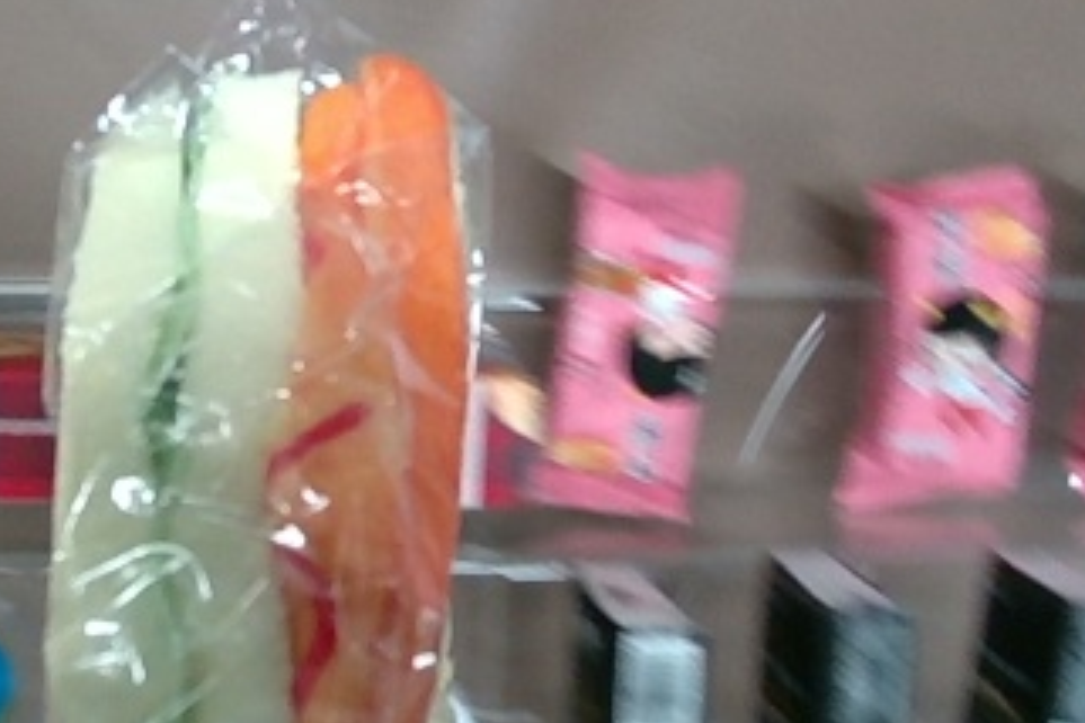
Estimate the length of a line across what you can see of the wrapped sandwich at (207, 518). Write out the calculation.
Actual size: about 4.2 cm
Endpoints: (51, 515), (457, 524)
Size in pixels = sqrt((457 - 51)^2 + (524 - 515)^2) = 406 px
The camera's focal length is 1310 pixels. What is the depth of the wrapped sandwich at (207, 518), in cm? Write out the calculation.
Depth = focal length * actual size / size in pixels = 1310 * 4.2 / 406 = 13.6 cm
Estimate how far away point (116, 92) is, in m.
0.489
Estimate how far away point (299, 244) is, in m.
0.150
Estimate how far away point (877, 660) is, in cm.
37.3
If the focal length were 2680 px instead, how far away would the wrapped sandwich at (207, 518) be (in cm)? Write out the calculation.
Depth = focal length * actual size / size in pixels = 2680 * 4.2 / 406 = 27.7 cm
